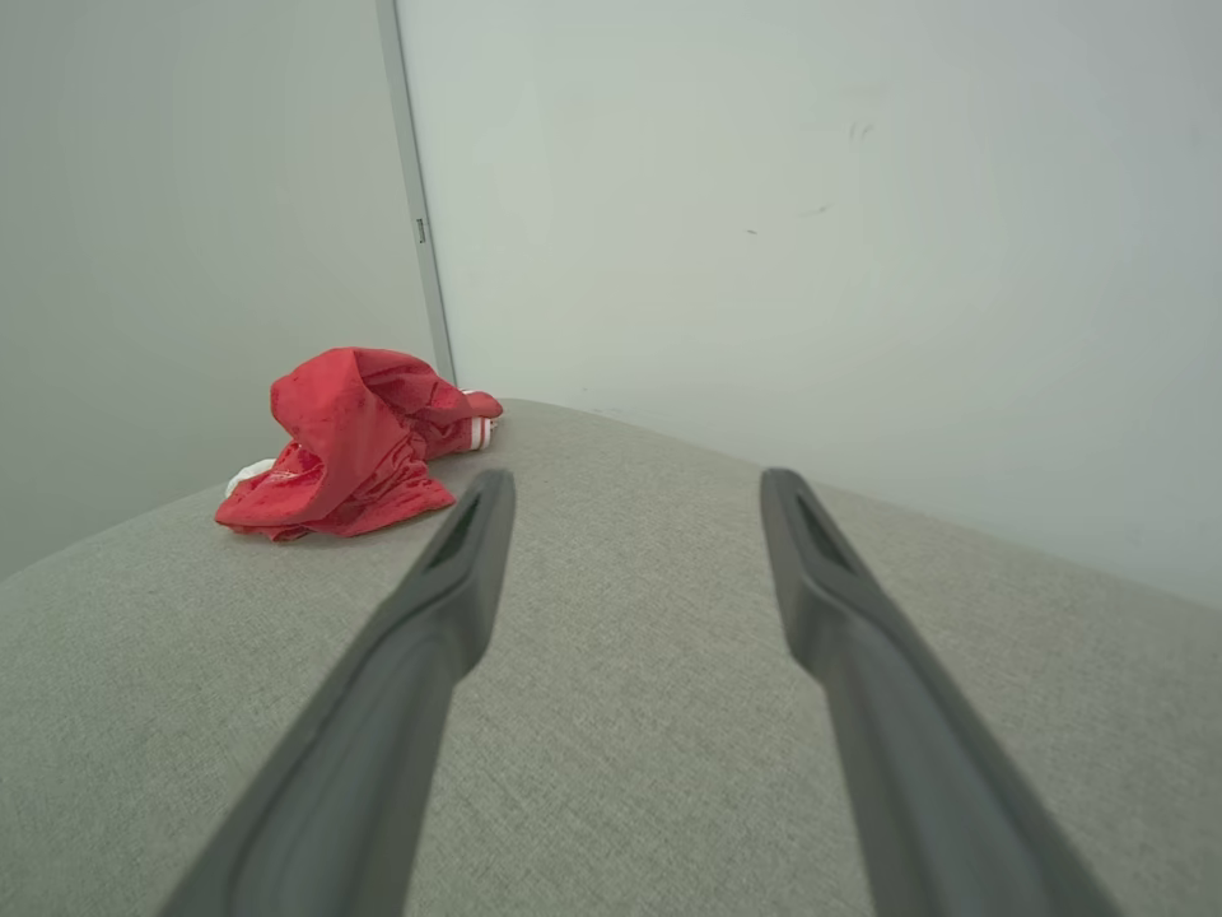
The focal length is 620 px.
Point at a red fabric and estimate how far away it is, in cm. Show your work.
Pixel: (372, 415)
Endpoints: (328, 531), (406, 354)
Span in the image = sqrt((406 - 328)^2 + (531 - 354)^2) = 193 px
Real span ≈ 12.7 cm
Depth = focal length * real span / span in the image = 620 * 12.7 / 193 = 40.8 cm
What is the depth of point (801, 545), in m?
0.087
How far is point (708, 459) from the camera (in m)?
0.526
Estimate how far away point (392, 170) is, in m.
0.959
